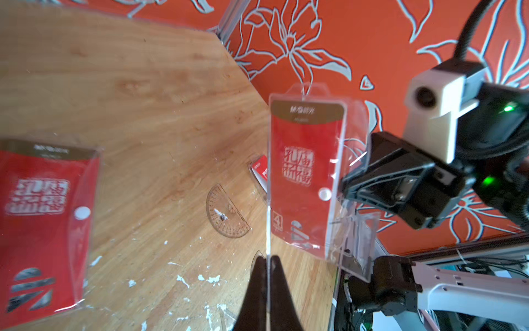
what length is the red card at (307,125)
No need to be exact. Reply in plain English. It measures roughly 15 cm.
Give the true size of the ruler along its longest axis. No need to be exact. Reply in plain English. I make the ruler about 9 cm.
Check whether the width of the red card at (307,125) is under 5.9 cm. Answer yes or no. no
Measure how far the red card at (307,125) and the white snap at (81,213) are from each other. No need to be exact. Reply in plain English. 25 cm
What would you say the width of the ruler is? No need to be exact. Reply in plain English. It measures about 5 cm.
